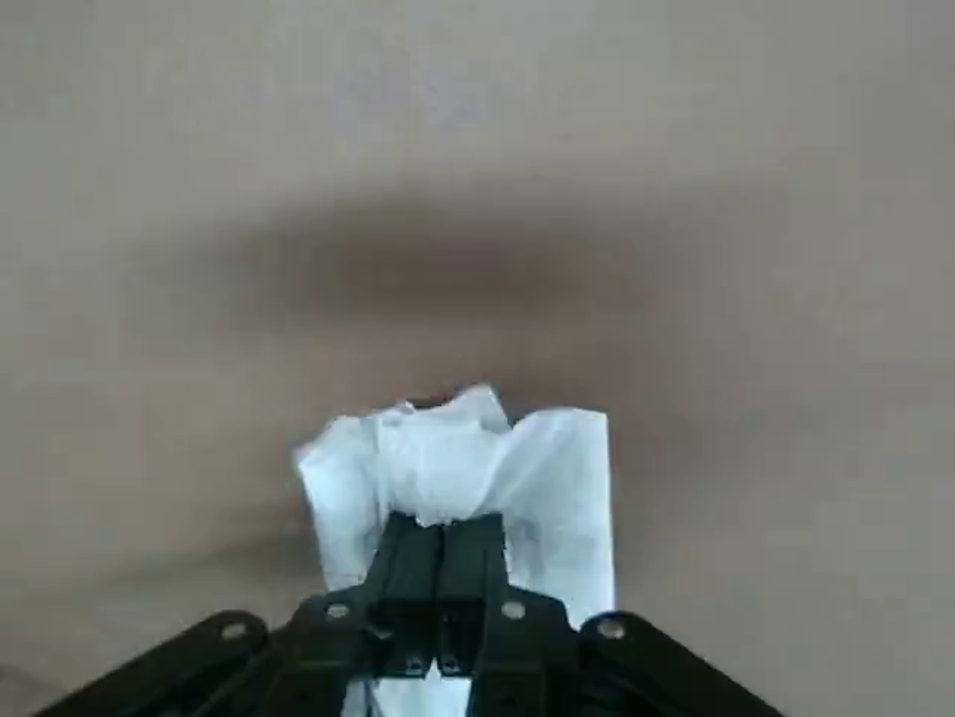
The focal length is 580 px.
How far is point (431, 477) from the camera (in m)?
0.15
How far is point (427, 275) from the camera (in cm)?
14.4
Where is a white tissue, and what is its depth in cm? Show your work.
Location: (560, 501)
Endpoints: (299, 471), (609, 518)
Size in the image = sqrt((609 - 299)^2 + (518 - 471)^2) = 314 px
True size: about 8.8 cm
Depth = focal length * true size / size in the image = 580 * 8.8 / 314 = 16.3 cm
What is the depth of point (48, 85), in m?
0.13
